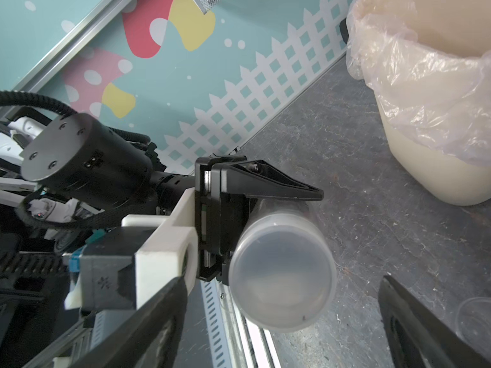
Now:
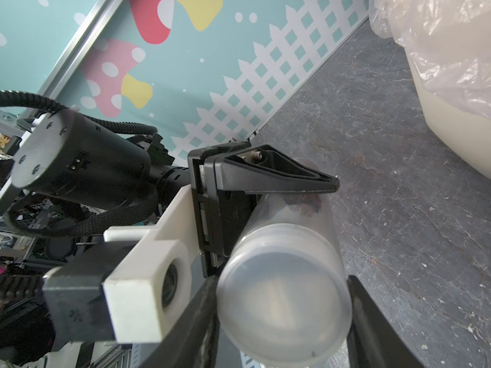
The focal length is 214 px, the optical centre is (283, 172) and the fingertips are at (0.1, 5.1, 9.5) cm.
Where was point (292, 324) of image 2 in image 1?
[291, 298]
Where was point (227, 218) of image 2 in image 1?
[225, 219]
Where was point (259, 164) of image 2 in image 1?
[259, 173]
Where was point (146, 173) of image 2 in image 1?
[148, 177]
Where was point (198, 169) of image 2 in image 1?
[203, 174]
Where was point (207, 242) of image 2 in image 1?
[204, 242]
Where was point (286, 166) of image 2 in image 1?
[280, 178]
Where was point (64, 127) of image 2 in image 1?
[82, 128]
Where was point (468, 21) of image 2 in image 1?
[416, 80]
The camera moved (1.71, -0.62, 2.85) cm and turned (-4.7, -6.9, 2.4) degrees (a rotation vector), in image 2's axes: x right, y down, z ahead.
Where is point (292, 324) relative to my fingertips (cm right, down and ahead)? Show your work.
In image 1: (291, 298)
Lens distortion: small
With the camera's turn undone = (291, 298) rotated by (4.7, 6.9, -2.4) degrees = (321, 276)
Shift in y = 276 - 324 = -48 px
Pixels from centre = 276 - 172 = 104 px
Depth = (focal length * move down - pixels from centre * move ahead) / shift = (214 * (-0.62) - 104 * 2.85) / (-48) = (-132.68 - 296.4) / (-48) = -429.08 / (-48) = 8.9 cm
Right of the camera: about 0.4 cm
Down from the camera: about 5.9 cm
From the fingertips = (right, down, depth) - fingertips = (0.4, 5.9, 8.9) - (0.1, 5.1, 9.5) = (0.3, 0.8, -0.6) cm
If I closed now, would that point be between the fingertips? yes
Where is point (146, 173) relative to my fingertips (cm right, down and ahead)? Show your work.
In image 1: (148, 177)
Lens distortion: small
With the camera's turn undone = (148, 177) rotated by (4.7, 6.9, -2.4) degrees = (182, 164)
Shift in x = 182 - 146 = 36 px
Pixels from centre = 182 - 283 = -101 px
Depth = (focal length * move right - pixels from centre * move ahead) / shift = (214 * 1.71 - (-101) * 2.85) / 36 = (365.94 - (-287.85)) / 36 = 653.79 / 36 = 18.2 cm
Right of the camera = (x - centre x) * depth / focal length = (146 - 283) * 18.2 / 214 = -11.7 cm
Down from the camera = (y - centre y) * depth / focal length = (173 - 172) * 18.2 / 214 = 0.1 cm
From the fingertips = (right, down, depth) - fingertips = (-11.7, 0.1, 18.2) - (0.1, 5.1, 9.5) = (-11.8, -5.0, 8.7) cm
If I closed now, would that point be between the fingertips? no
